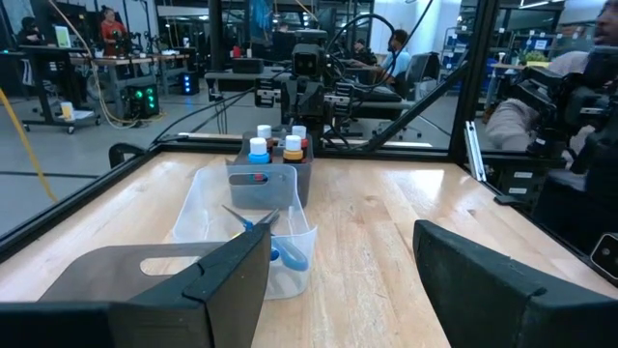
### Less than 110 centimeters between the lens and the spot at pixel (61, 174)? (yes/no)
no

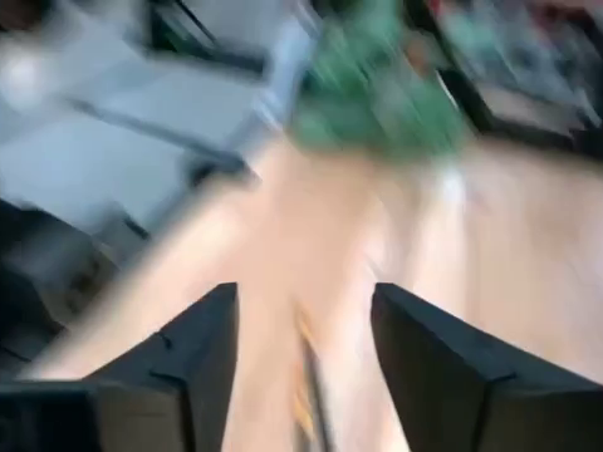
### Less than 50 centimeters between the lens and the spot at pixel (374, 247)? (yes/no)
yes

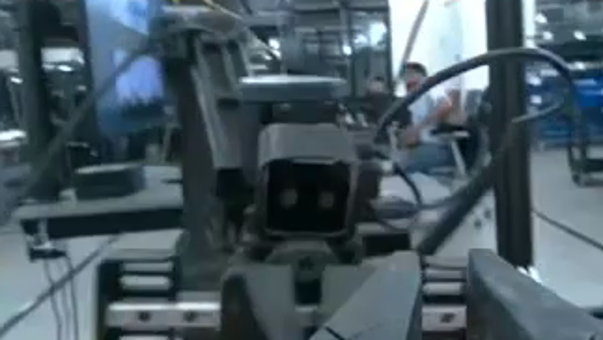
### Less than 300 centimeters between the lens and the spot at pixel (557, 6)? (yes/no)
no

